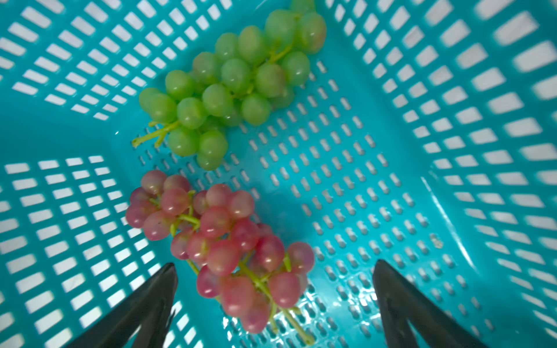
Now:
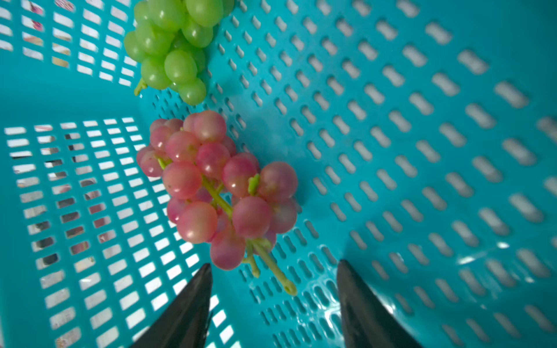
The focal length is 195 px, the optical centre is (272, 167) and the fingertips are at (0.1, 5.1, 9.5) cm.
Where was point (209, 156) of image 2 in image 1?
[245, 234]
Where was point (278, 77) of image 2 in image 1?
[296, 169]
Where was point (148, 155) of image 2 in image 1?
[155, 218]
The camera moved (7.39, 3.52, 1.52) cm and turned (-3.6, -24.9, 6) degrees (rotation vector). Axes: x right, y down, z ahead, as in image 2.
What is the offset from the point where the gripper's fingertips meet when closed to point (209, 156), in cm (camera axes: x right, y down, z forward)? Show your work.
In image 1: (245, 234)
Lens distortion: small
With the camera's turn undone = (245, 234) rotated by (3.6, 24.9, -6) degrees = (338, 221)
Shift in x = 338 - 209 = 129 px
Pixels from centre = 338 - 272 = 66 px
Depth = (focal length * move right - pixels from centre * move ahead) / shift = (195 * 7.39 - 66 * 1.52) / 129 = (1441.05 - 100.32) / 129 = 1340.73 / 129 = 10.4 cm
Right of the camera = (x - centre x) * depth / focal length = (209 - 272) * 10.4 / 195 = -3.4 cm
Down from the camera = (y - centre y) * depth / focal length = (156 - 167) * 10.4 / 195 = -0.6 cm
From the fingertips = (right, down, depth) - fingertips = (-3.4, -0.6, 10.4) - (0.1, 5.1, 9.5) = (-3.5, -5.7, 0.9) cm
Between the fingers? no
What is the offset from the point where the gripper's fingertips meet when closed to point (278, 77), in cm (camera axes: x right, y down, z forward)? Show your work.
In image 1: (296, 169)
Lens distortion: small
With the camera's turn undone = (296, 169) rotated by (3.6, 24.9, -6) degrees = (393, 148)
Shift in x = 393 - 278 = 115 px
Pixels from centre = 393 - 272 = 121 px
Depth = (focal length * move right - pixels from centre * move ahead) / shift = (195 * 7.39 - 121 * 1.52) / 115 = (1441.05 - 183.92) / 115 = 1257.13 / 115 = 10.9 cm
Right of the camera: about 0.4 cm
Down from the camera: about -4.7 cm
From the fingertips = (right, down, depth) - fingertips = (0.4, -4.7, 10.9) - (0.1, 5.1, 9.5) = (0.3, -9.8, 1.4) cm
Between the fingers? no
